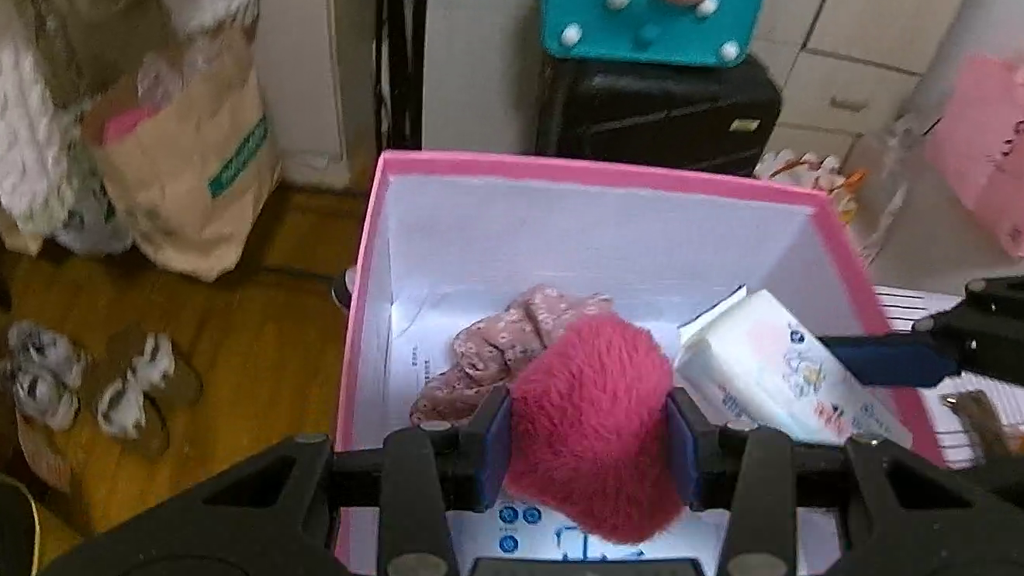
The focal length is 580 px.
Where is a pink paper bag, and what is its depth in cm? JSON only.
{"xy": [1010, 145], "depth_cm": 76.7}
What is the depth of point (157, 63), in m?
0.679
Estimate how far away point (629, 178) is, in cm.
23.5
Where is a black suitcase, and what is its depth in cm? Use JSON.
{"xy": [639, 114], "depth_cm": 76.6}
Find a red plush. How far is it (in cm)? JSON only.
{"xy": [587, 404], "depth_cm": 13.7}
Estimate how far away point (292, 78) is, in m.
0.967
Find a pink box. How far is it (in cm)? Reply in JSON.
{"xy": [462, 233], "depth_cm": 24.5}
